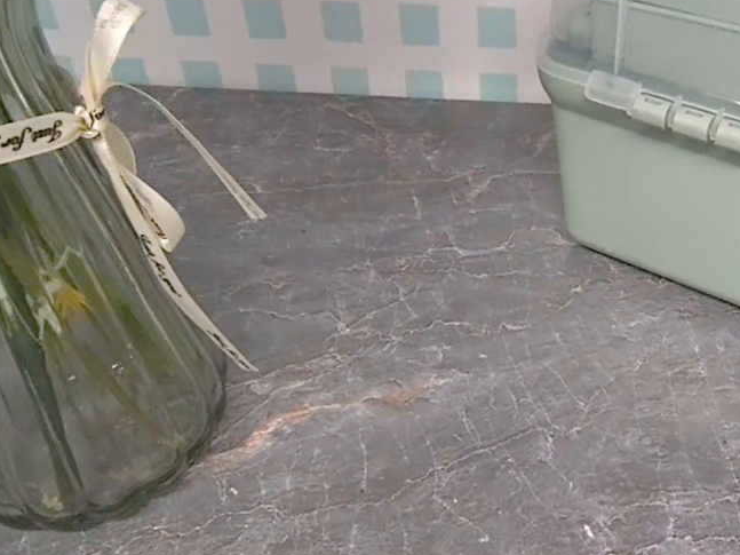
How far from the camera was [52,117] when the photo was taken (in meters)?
0.273

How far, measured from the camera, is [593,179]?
1.258 ft

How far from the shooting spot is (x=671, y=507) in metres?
0.299

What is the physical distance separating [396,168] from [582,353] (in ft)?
0.662

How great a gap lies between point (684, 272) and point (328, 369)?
18.5cm

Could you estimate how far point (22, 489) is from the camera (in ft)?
1.100

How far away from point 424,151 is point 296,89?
6.91 inches

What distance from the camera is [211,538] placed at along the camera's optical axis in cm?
33.4

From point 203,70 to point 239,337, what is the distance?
329 millimetres

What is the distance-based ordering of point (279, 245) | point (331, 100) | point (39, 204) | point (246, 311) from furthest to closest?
point (331, 100) → point (279, 245) → point (246, 311) → point (39, 204)

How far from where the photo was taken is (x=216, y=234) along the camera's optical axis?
494mm

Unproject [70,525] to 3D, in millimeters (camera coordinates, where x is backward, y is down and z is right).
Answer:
(-351, 90, -111)

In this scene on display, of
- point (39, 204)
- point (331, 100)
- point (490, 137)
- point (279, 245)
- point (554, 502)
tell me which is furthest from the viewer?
point (331, 100)

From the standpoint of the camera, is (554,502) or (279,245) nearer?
(554,502)

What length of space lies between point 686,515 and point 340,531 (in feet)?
0.458

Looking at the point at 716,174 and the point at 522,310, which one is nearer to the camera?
the point at 716,174

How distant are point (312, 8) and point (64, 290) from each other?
38.4 centimetres

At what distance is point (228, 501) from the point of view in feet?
1.131

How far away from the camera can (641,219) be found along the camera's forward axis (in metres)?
0.377

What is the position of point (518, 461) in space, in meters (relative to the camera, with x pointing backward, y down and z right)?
(-0.331, 0.074, 0.066)

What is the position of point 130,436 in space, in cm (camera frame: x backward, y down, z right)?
(-33.2, 5.6, -8.5)

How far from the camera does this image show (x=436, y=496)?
0.326 m

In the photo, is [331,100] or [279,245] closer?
[279,245]
